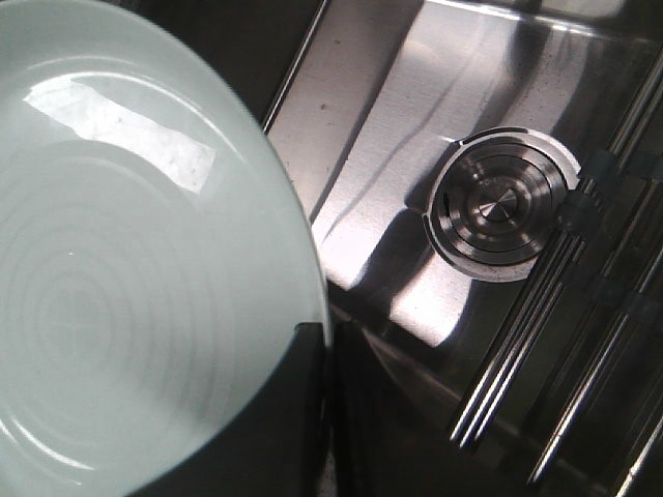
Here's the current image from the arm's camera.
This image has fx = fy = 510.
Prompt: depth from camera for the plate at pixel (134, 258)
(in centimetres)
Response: 16.3

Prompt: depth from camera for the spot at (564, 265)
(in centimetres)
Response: 25.7

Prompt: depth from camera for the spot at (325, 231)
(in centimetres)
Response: 53.2

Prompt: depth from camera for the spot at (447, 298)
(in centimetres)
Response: 46.1

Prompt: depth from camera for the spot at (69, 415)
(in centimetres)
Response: 17.1

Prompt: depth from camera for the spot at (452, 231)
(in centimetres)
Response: 46.9

